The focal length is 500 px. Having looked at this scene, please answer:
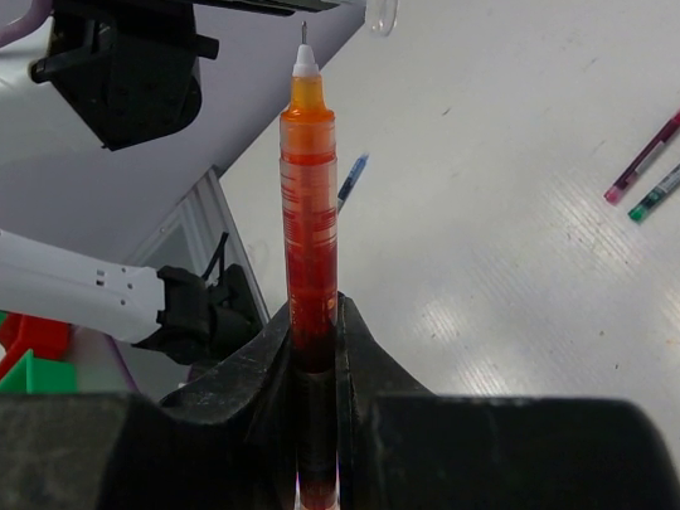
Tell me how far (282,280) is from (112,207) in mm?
337

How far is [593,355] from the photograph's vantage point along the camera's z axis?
379 millimetres

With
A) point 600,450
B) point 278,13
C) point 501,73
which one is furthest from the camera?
point 501,73

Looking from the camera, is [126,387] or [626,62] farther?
[126,387]

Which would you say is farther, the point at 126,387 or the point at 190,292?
the point at 126,387

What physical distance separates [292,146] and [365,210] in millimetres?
482

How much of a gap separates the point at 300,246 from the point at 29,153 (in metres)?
0.246

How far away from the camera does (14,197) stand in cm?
68.4

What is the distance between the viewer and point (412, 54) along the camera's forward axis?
591mm

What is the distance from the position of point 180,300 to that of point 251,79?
350 millimetres

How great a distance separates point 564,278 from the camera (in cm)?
40.8

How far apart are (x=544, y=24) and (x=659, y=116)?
0.526 feet

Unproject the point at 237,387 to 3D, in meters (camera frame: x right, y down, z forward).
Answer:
(-0.017, 0.022, 0.082)

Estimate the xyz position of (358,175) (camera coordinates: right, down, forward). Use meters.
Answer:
(0.021, -0.094, 0.583)

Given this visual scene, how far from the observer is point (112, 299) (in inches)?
17.72

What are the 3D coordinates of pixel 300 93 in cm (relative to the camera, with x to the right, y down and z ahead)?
(-0.6, -2.6, 8.0)

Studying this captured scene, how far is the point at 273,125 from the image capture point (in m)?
0.717

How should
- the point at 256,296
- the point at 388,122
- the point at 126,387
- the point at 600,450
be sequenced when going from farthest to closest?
the point at 126,387 > the point at 256,296 > the point at 388,122 > the point at 600,450

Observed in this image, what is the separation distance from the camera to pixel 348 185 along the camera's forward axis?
1.921 ft

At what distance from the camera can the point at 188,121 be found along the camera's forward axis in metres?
0.265

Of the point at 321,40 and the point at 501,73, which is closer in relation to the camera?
the point at 501,73

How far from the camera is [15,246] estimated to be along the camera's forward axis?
0.397 metres

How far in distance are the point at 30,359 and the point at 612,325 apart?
32.13 inches
